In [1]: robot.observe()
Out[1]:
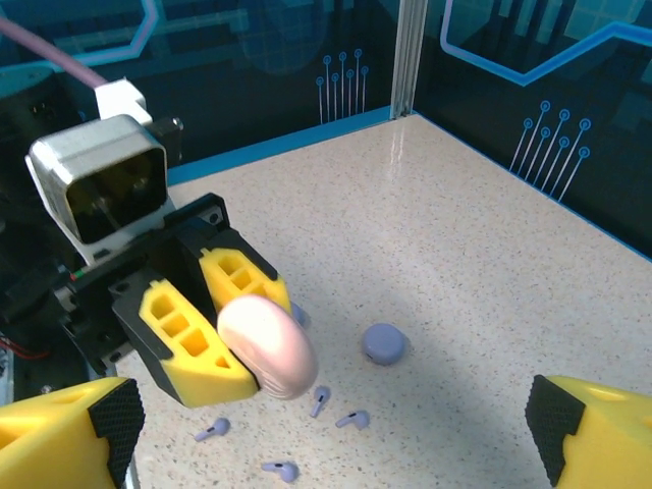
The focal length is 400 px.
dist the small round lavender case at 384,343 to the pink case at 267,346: 330 millimetres.
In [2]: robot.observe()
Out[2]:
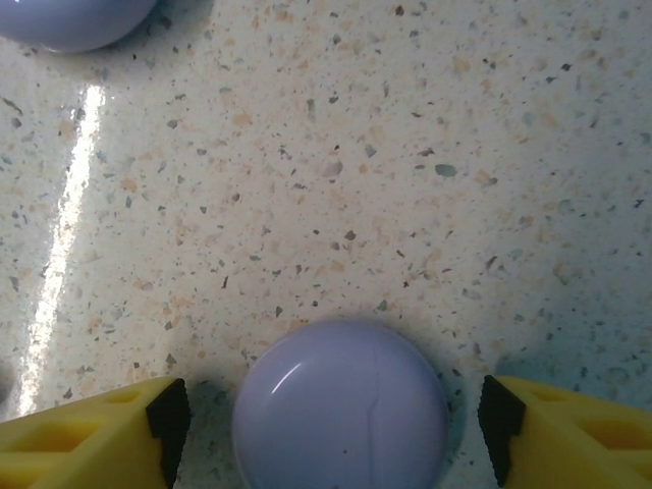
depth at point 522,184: 103 millimetres.
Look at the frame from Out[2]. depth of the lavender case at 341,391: 84 millimetres.
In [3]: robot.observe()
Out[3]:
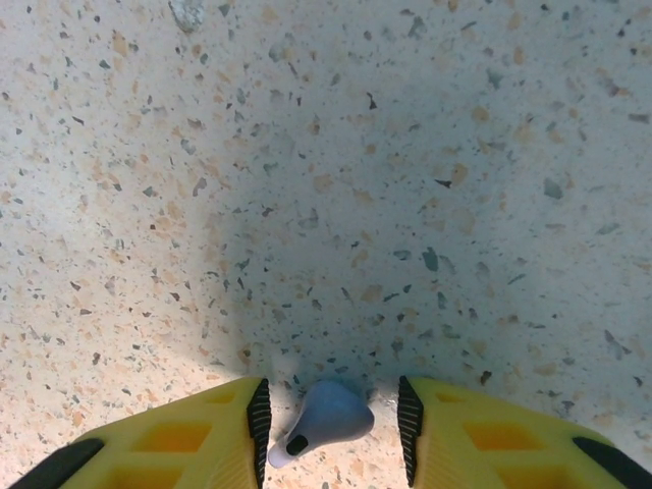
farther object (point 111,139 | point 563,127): Point 111,139.
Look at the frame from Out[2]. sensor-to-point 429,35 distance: 100 millimetres.
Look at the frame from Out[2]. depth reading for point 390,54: 99 millimetres.
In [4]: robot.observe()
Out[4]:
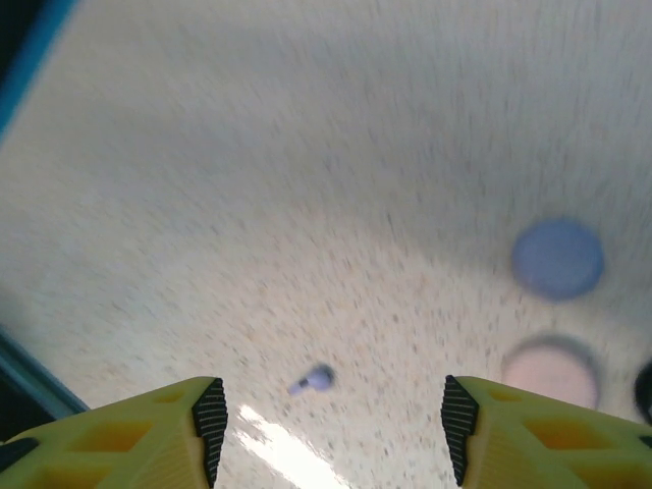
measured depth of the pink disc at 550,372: 222 millimetres.
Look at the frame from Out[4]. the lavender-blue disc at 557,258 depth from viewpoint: 233 millimetres.
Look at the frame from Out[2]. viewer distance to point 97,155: 96 millimetres.
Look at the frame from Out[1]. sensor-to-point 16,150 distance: 207 millimetres.
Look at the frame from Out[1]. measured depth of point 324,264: 575 millimetres.
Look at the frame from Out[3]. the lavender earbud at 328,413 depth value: 88 millimetres.
